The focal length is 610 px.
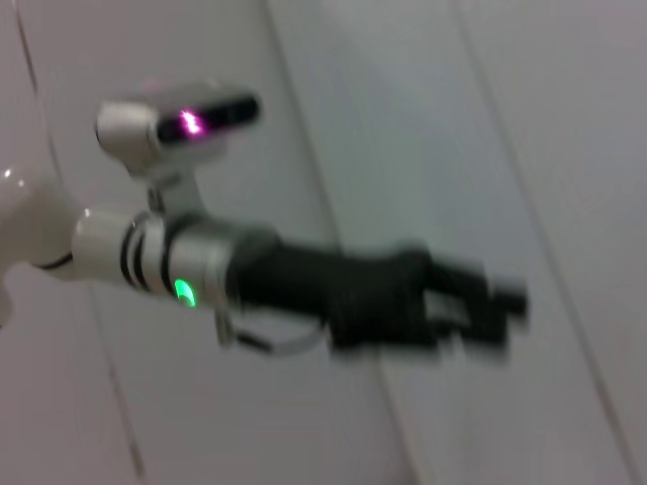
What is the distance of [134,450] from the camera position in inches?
31.98

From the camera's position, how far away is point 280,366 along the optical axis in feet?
2.982

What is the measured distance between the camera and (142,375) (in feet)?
2.726

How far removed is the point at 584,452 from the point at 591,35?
0.428 m

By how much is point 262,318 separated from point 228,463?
203mm

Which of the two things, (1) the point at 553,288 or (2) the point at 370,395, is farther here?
(2) the point at 370,395

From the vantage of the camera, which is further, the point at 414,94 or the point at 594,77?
the point at 414,94

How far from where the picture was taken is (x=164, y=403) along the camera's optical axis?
0.835 meters

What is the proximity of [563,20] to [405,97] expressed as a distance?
0.801ft

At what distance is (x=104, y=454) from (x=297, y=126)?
0.548 m

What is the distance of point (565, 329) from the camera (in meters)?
0.656

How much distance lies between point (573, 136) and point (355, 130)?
1.199 ft

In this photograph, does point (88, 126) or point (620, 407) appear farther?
point (88, 126)

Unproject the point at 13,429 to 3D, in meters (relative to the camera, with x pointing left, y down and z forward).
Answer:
(0.389, 0.229, 0.759)

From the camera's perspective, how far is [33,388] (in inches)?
30.57

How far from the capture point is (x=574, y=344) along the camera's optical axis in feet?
2.133

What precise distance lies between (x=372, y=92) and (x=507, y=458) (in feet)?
1.683

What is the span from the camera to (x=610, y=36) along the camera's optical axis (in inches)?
21.82

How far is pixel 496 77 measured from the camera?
67.1 centimetres

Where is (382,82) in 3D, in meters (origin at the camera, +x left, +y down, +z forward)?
(-0.071, -0.220, 0.834)

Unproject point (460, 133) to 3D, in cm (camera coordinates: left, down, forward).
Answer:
(-15.5, -13.1, 73.1)
